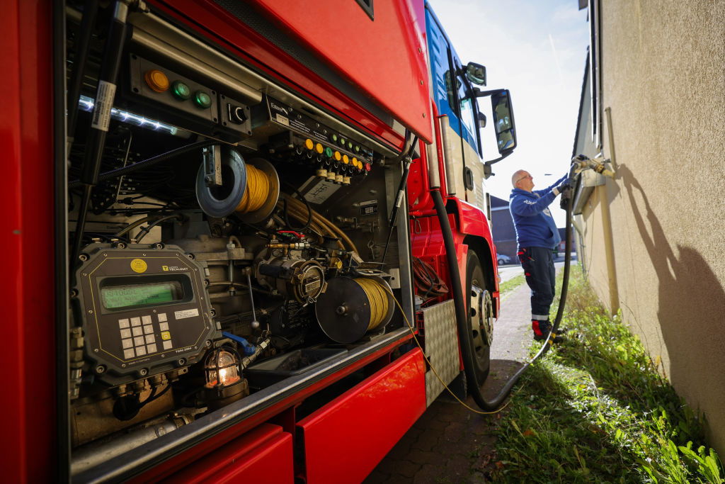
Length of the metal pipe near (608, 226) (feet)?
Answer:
Measured along its longest side, the metal pipe near (608, 226) is about 7.3 ft.
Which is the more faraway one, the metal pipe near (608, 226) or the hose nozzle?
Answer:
When the metal pipe near (608, 226) and the hose nozzle are compared by camera distance, the farther is the metal pipe.
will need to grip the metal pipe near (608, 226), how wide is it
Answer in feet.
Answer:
The real width of the metal pipe near (608, 226) is roughly 0.3 ft.
